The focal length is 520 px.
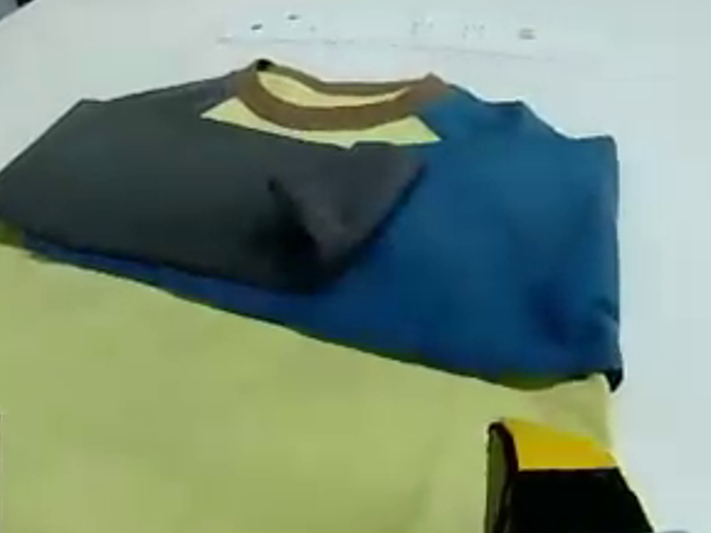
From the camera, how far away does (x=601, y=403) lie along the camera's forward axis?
6.45 inches

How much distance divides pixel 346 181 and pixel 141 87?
21.2 cm

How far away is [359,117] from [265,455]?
200 mm

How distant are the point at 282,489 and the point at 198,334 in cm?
7.6

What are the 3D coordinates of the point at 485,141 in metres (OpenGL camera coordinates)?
(0.071, 0.063, -0.266)

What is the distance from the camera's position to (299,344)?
7.89 inches

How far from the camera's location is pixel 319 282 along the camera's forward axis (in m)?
0.216

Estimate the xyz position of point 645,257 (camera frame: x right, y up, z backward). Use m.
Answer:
(0.136, -0.001, -0.216)

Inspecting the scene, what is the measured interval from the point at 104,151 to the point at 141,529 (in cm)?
23.2

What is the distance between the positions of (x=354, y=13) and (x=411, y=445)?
1.211 feet

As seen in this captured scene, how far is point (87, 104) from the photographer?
33.9 cm

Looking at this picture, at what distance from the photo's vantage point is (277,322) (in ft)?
0.678

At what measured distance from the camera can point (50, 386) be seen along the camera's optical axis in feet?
0.616

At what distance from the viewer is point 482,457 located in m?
0.166

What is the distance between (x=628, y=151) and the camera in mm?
265

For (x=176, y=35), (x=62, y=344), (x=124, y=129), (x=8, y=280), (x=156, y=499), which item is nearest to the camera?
(x=156, y=499)

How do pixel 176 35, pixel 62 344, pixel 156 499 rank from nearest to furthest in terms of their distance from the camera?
1. pixel 156 499
2. pixel 62 344
3. pixel 176 35

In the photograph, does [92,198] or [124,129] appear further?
[124,129]

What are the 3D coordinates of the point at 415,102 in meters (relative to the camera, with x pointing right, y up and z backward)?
(0.039, 0.096, -0.299)

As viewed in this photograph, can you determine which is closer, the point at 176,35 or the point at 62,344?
the point at 62,344

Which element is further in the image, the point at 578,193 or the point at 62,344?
the point at 578,193

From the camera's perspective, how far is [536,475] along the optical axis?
9.1cm
